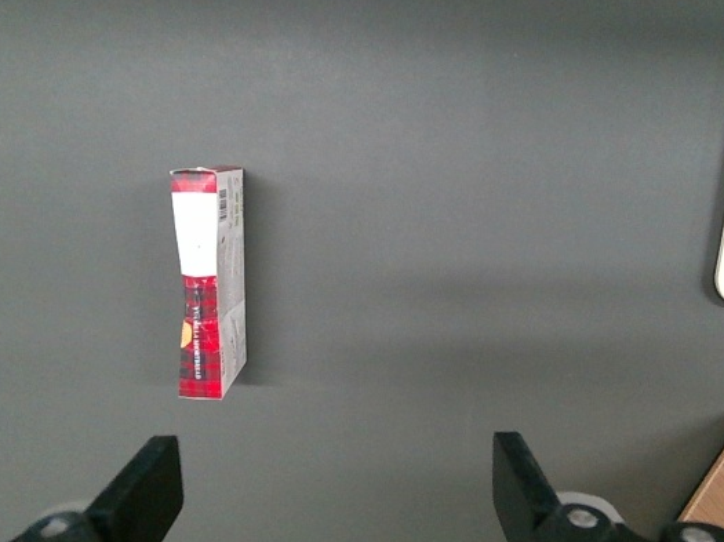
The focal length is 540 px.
Query: Is pixel (61,443) at a shallower depth than pixel (79,75)?
(A) No
(B) Yes
Result: A
Query: is pixel (396,494) further away than 30 in from cam
(A) Yes
(B) No
Result: B
Query: I'm wondering how far pixel (396,494) is from pixel (61,443).
(A) 134.6 in
(B) 64.5 in
(C) 14.8 in
(D) 30.9 in
Result: C
